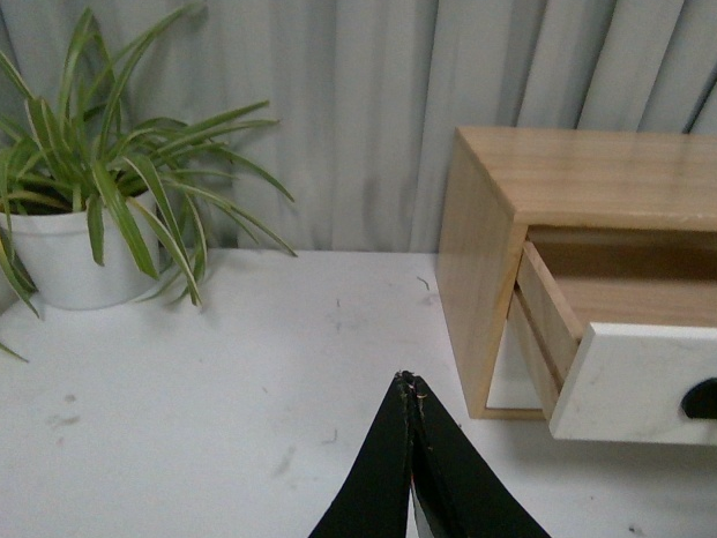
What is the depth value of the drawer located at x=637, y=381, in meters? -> 0.231m
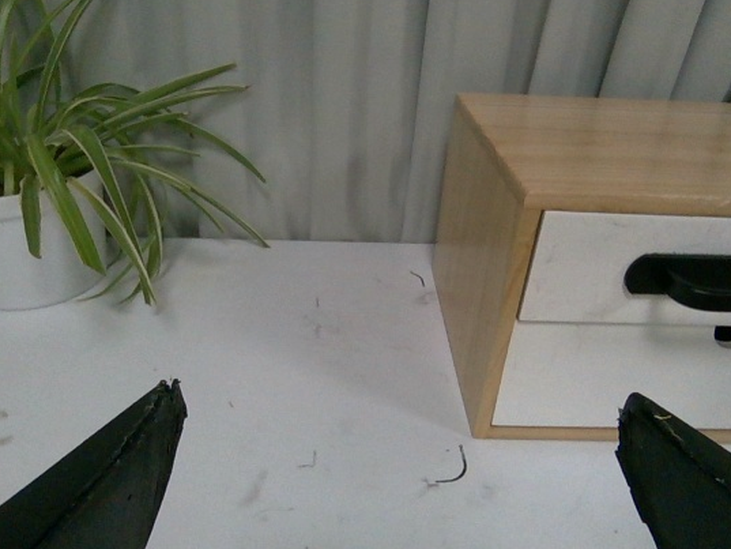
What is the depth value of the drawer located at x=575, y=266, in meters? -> 0.343m
